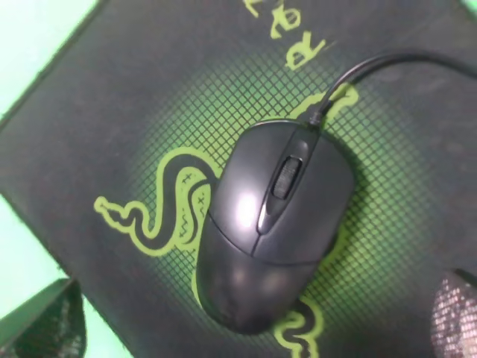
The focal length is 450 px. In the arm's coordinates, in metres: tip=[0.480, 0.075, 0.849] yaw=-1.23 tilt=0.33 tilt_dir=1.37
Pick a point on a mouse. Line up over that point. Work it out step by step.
Mouse: pixel (282, 193)
Where the gripper would land: (299, 213)
Gap right in the picture: about -0.008 m
Gap up in the picture: about 0.008 m
Picture right, in the arm's axes = (cos(yaw), sin(yaw)) = (cos(-1.23), sin(-1.23)) = (0.334, -0.942)
Picture up, in the arm's axes = (-sin(yaw), cos(yaw)) = (0.942, 0.334)
Move = gap right * picture right + gap up * picture up = -0.008 * (0.334, -0.942) + 0.008 * (0.942, 0.334) = (0.005, 0.010) m
Goal = tip + move = (0.480, 0.075) + (0.005, 0.010) = (0.485, 0.085) m
Length of the move = sqrt(0.005^2 + 0.010^2) = 0.011 m
Lined up already (within 0.02 m)? 0.011 < 0.02, so yes
